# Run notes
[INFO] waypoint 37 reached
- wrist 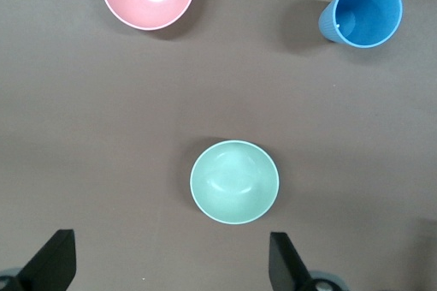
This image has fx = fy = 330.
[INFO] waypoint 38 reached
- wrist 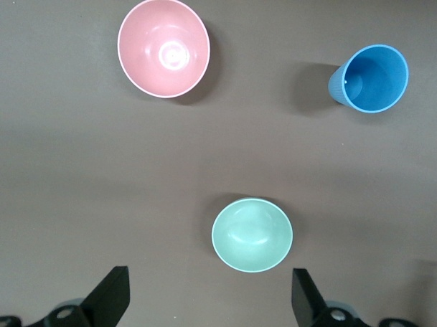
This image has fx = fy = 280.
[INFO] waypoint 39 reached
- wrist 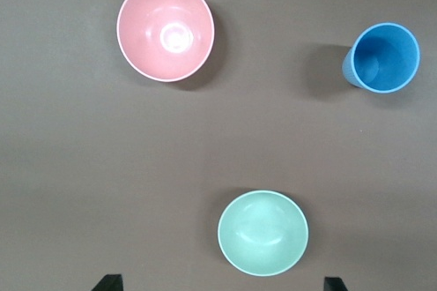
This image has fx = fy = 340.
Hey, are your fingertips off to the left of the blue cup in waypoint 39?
yes
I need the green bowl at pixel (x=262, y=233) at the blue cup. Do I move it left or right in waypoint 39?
right
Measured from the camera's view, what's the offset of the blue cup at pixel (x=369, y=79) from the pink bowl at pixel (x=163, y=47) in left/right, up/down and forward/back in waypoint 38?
right 0.320 meters, then down 0.057 meters, then back 0.018 meters
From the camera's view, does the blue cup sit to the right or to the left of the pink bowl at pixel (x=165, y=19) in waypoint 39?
right
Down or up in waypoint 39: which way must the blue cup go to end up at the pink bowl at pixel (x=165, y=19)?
up
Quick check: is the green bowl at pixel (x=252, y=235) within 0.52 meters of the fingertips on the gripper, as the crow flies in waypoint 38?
yes
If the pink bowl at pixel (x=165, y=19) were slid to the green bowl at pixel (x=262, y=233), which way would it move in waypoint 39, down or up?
down
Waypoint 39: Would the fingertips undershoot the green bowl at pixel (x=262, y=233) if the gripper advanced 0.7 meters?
no
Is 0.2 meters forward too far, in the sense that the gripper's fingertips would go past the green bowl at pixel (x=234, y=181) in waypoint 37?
no
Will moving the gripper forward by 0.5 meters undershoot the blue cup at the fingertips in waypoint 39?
no
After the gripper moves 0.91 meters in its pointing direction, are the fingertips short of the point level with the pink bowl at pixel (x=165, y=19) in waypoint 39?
no
